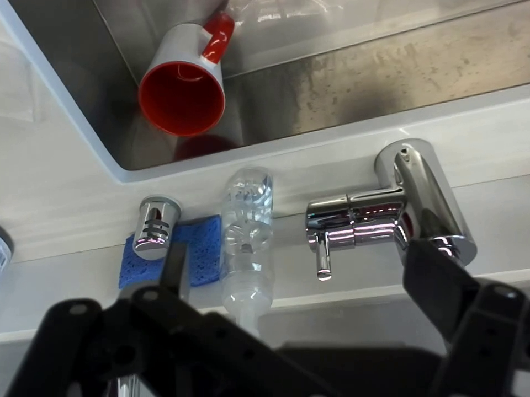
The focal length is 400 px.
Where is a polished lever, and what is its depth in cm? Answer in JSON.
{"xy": [406, 211], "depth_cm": 31.8}
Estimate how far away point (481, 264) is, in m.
0.342
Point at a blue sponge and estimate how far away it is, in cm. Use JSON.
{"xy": [200, 233], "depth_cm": 42.9}
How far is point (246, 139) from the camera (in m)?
0.414
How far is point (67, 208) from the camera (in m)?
0.446
